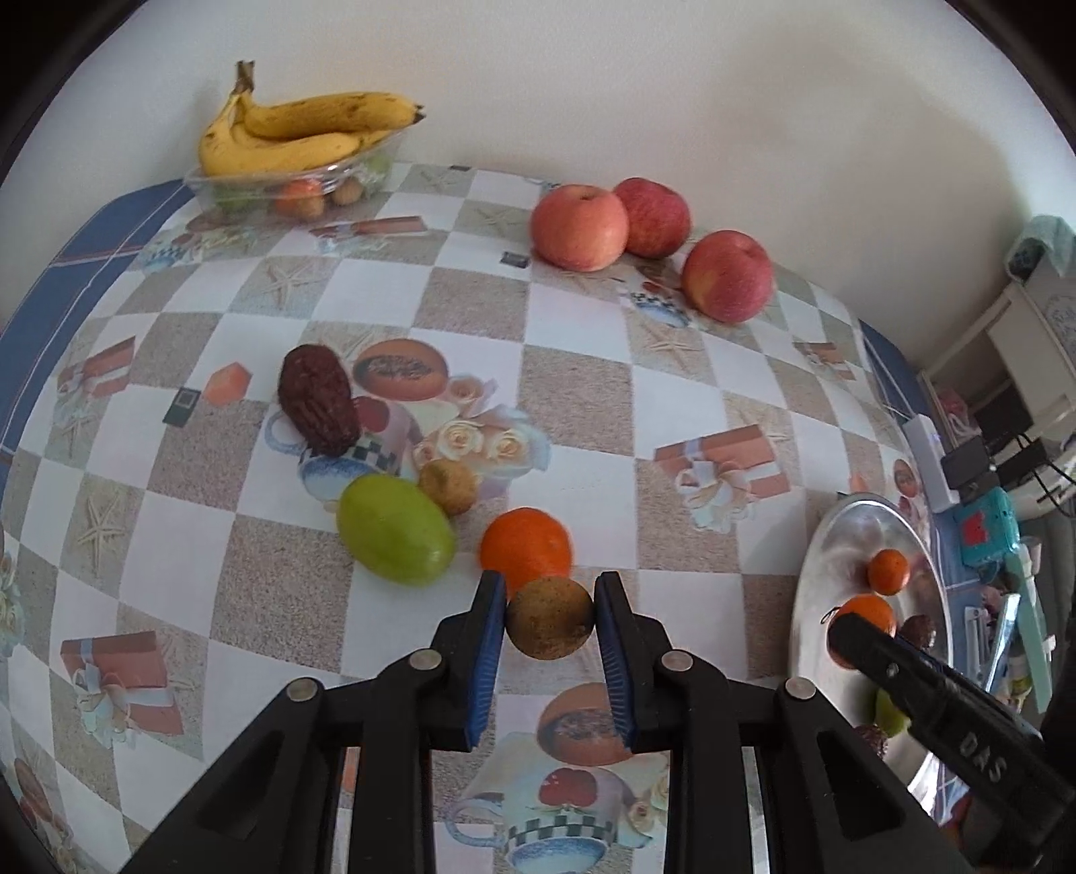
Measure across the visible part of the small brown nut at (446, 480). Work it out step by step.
Real span ≈ 2.6 cm
Opposite edges: (428, 462), (471, 505)
Span in the image = √((471 − 428)² + (505 − 462)²) = 61 px
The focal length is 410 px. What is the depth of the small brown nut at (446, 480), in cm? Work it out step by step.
Depth = focal length × real span / span in the image = 410 × 2.6 / 61 = 17.5 cm
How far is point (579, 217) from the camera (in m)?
0.240
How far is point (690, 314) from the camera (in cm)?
29.8
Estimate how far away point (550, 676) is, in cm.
16.3
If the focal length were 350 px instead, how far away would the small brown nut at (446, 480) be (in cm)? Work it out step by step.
Depth = focal length × real span / span in the image = 350 × 2.6 / 61 = 14.9 cm
